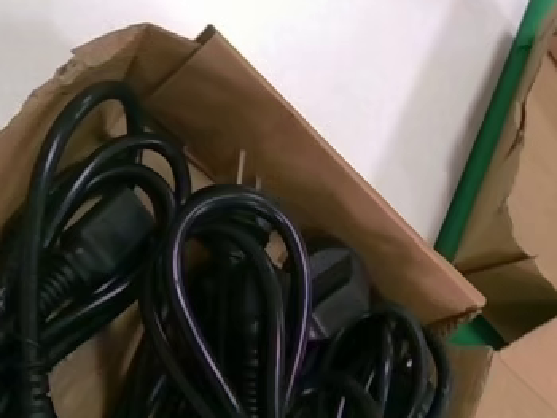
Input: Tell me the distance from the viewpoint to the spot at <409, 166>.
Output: 37.1cm
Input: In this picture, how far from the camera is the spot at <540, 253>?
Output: 41.5cm
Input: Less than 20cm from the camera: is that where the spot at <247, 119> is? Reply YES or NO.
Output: NO
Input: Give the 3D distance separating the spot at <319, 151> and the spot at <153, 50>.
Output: 7.5cm
